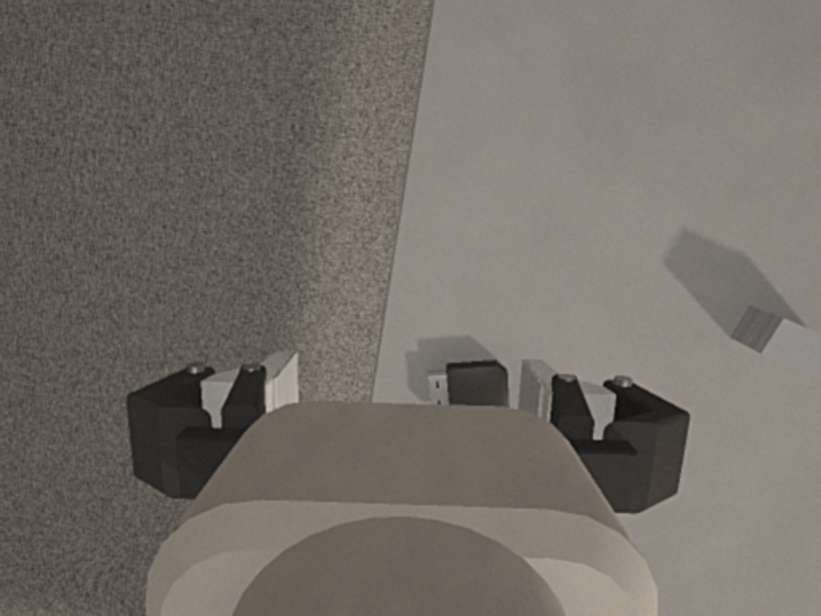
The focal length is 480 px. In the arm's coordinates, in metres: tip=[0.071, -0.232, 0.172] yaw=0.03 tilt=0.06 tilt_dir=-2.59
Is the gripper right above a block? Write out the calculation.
Block: pixel (780, 340)
Going straight down, the gripper lands at: (423, 290)
Error right in the picture ≈ 0.195 m
Error up in the picture ≈ -0.013 m
Picture right, in the arm's axes = (cos(yaw), sin(yaw)) = (cos(0.03), sin(0.03)) = (1.000, 0.030)
Picture up, in the arm's axes = (-sin(yaw), cos(yaw)) = (-0.030, 1.000)
Move = error right × picture right + error up × picture up = 0.195 × (1.000, 0.030) + (-0.013) × (-0.030, 1.000) = (0.195, -0.007) m
Goal = tip + move = (0.071, -0.232) + (0.195, -0.007) = (0.266, -0.239) m
Length of the move = √(0.195² + (-0.007)²) = 0.195 m
Lined up (within 0.02 m)? 0.195 ≥ 0.02, so no
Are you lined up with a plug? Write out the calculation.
Plug: pixel (470, 384)
Going straight down, the gripper lands at: (423, 290)
Error right in the picture ≈ 0.031 m
Error up in the picture ≈ -0.055 m
Picture right, in the arm's axes = (cos(yaw), sin(yaw)) = (cos(0.03), sin(0.03)) = (1.000, 0.030)
Picture up, in the arm's axes = (-sin(yaw), cos(yaw)) = (-0.030, 1.000)
Move = error right × picture right + error up × picture up = 0.031 × (1.000, 0.030) + (-0.055) × (-0.030, 1.000) = (0.033, -0.054) m
Goal = tip + move = (0.071, -0.232) + (0.033, -0.054) = (0.104, -0.286) m
Length of the move = √(0.033² + (-0.054)²) = 0.063 m
Lined up (within 0.02 m)? 0.063 ≥ 0.02, so no
